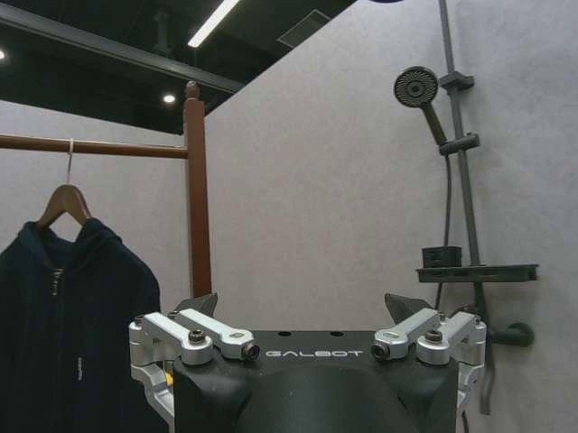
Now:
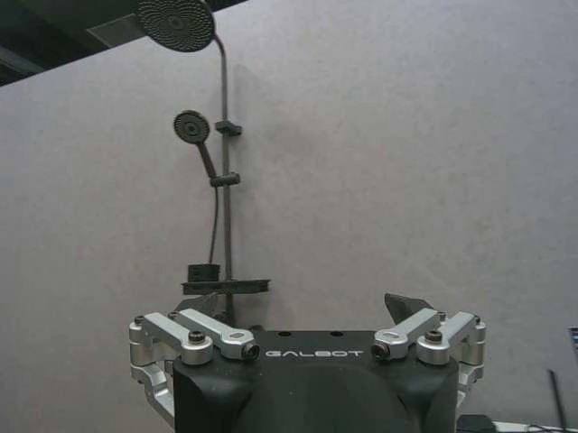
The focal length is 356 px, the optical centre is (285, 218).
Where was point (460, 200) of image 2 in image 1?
out of view
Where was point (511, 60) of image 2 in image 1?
out of view
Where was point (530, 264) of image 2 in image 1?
out of view
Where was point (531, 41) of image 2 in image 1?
out of view
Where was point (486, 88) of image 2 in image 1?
out of view
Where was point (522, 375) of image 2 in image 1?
out of view
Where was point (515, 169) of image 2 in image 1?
out of view
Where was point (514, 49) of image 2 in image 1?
out of view
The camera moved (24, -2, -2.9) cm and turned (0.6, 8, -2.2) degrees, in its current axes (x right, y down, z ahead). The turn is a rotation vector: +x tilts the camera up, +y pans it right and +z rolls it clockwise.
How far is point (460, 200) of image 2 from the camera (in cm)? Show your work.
Same point in image 1: out of view, so can't triangulate
Estimated depth ≈ 101.2 cm
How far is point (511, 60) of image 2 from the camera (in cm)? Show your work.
Same point in image 1: out of view, so can't triangulate
Estimated depth ≈ 100.7 cm
